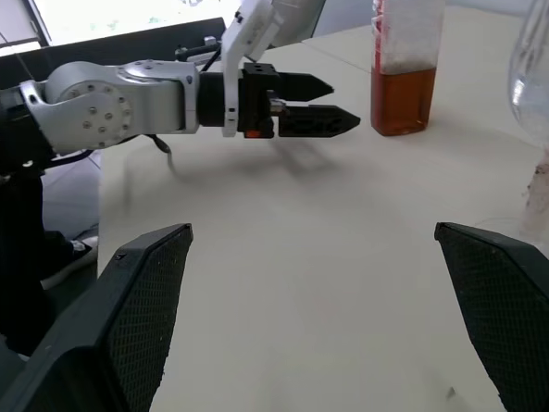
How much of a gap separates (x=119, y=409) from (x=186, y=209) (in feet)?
0.896

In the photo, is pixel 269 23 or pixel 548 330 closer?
pixel 548 330

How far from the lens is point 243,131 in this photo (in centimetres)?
32.8

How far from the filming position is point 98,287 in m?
0.067

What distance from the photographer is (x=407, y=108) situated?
0.357 meters

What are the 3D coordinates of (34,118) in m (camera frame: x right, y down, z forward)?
(-0.184, -0.067, 0.278)

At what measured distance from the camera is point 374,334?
0.204m

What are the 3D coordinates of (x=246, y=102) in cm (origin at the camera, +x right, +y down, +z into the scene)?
(-2.4, -8.9, 31.2)

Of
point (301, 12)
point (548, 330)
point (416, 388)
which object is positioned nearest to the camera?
point (548, 330)

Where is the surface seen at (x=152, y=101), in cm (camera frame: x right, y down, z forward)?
(-10.0, -8.6, 29.9)

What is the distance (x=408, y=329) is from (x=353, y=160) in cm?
18.5

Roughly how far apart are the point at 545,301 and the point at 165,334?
75 millimetres

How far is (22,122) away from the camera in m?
0.276

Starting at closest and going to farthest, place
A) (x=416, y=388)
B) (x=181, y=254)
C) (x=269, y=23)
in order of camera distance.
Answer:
(x=181, y=254) < (x=416, y=388) < (x=269, y=23)

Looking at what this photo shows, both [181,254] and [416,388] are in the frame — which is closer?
[181,254]

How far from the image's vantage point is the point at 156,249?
0.079 m

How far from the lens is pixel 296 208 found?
30.4 cm

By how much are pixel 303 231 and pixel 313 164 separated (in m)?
0.096

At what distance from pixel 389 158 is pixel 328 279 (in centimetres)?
15.8

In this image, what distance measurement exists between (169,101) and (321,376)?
23.8 centimetres

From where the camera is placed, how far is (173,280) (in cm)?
8.8

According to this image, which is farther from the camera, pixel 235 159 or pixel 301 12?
pixel 301 12

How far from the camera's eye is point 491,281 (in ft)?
0.256
